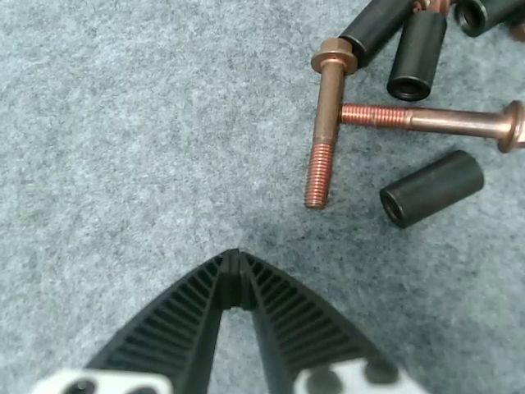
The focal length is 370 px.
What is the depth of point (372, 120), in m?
0.159
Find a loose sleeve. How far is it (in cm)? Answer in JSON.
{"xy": [431, 188], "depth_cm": 13.8}
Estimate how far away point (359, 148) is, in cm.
16.4
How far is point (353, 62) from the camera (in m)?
0.162
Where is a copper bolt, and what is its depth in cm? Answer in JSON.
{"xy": [327, 124], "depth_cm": 15.9}
